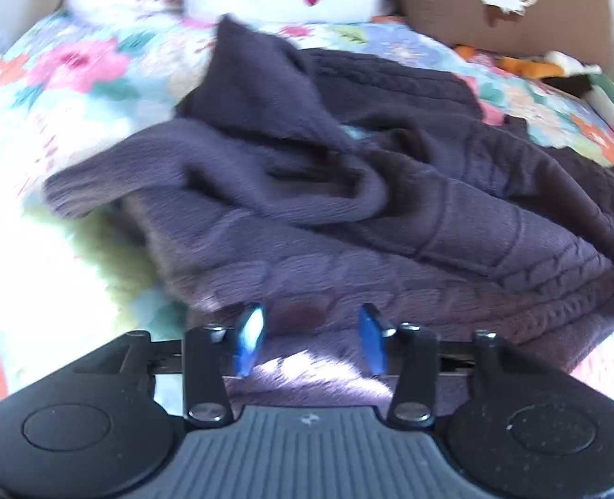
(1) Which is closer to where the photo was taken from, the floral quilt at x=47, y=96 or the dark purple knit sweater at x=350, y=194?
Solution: The dark purple knit sweater
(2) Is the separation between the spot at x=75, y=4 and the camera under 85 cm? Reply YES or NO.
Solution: YES
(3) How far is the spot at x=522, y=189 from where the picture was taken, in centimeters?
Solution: 30.3 cm
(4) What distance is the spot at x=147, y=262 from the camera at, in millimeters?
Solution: 214 mm
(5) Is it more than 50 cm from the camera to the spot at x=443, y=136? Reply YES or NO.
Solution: NO
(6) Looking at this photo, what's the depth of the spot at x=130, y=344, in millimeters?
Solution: 86 mm
